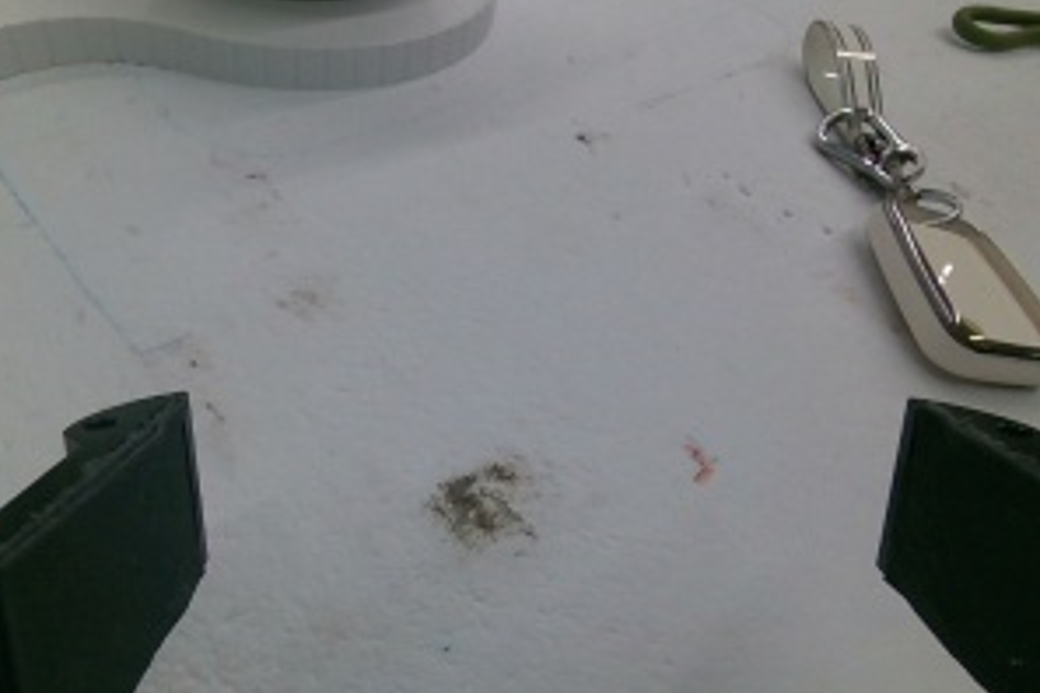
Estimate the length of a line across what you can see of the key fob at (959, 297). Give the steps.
Physical size ≈ 7.1 cm
Opposite edges: (884, 200), (1025, 382)
Size in the image = √((1025 - 884)² + (382 - 200)²) = 230 px
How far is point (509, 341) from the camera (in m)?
0.202
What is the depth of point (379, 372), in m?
0.189
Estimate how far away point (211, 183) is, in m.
0.227
